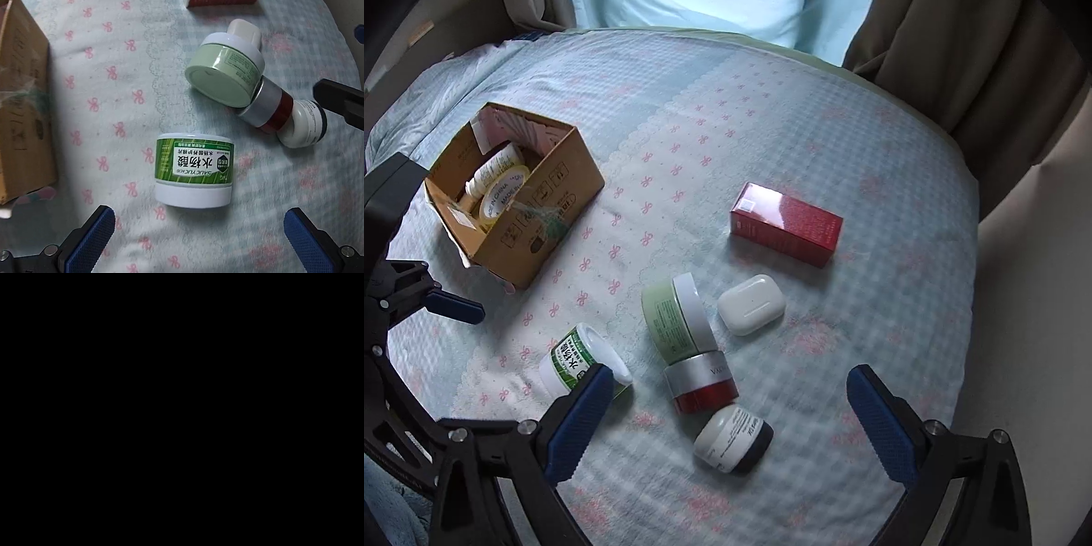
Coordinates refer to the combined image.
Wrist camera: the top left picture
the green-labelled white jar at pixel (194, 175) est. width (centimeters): 6
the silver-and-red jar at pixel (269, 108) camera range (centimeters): 18
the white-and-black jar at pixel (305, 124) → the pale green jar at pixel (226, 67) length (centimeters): 10
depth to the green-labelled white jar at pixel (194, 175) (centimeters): 15
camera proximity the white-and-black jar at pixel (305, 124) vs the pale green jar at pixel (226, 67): pale green jar
